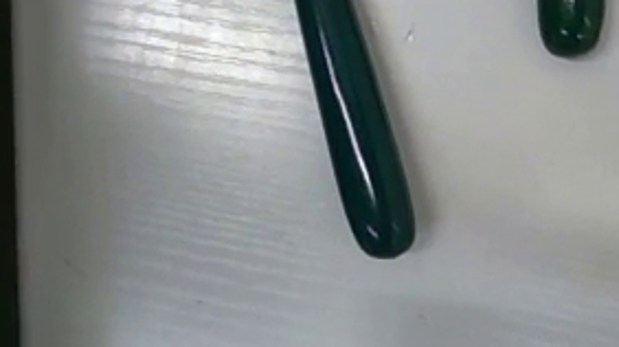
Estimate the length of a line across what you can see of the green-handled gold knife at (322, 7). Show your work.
Physical size ~ 1.3 cm
Edges: (299, 13), (352, 0)
Size in the image = sqrt((352 - 299)**2 + (13 - 0)**2) = 55 px
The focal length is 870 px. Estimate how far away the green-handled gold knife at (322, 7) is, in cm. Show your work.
Distance from the camera = focal length * physical size / size in the image = 870 * 1.3 / 55 = 20.6 cm
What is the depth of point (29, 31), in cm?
21.7
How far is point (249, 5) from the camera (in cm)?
20.8
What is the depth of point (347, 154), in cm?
20.1
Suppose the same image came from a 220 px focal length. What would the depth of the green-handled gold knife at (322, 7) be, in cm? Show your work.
Distance from the camera = focal length * physical size / size in the image = 220 * 1.3 / 55 = 5.2 cm
